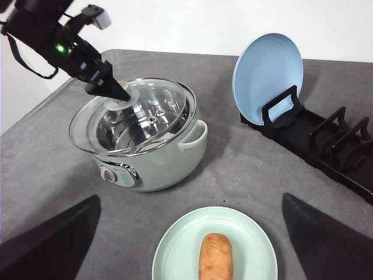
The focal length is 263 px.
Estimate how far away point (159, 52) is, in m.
1.025
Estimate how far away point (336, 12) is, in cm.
67.4
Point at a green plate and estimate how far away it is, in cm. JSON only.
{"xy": [175, 256], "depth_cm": 45.9}
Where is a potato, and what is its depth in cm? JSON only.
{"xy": [216, 255], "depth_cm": 40.0}
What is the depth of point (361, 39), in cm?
69.2
